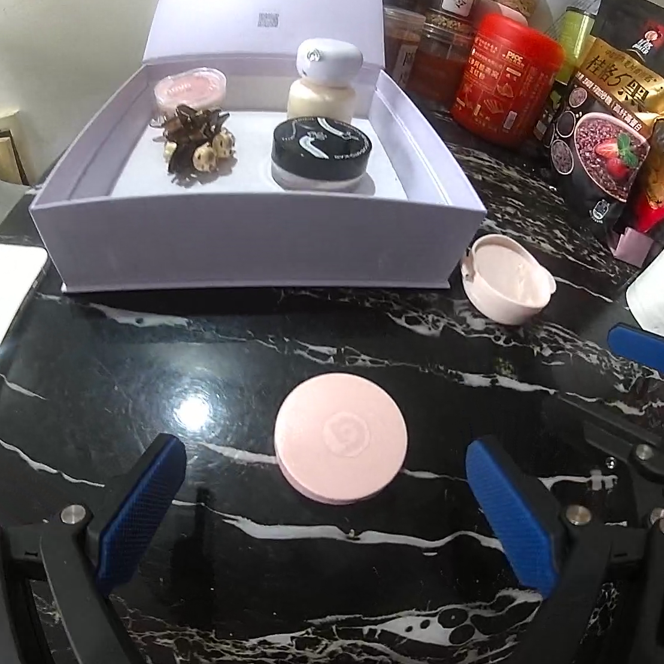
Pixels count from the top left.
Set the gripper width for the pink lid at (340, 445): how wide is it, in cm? approx. 5.1 cm
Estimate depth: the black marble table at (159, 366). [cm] approx. 15.8 cm
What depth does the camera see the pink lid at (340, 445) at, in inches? approx. 5.1 in
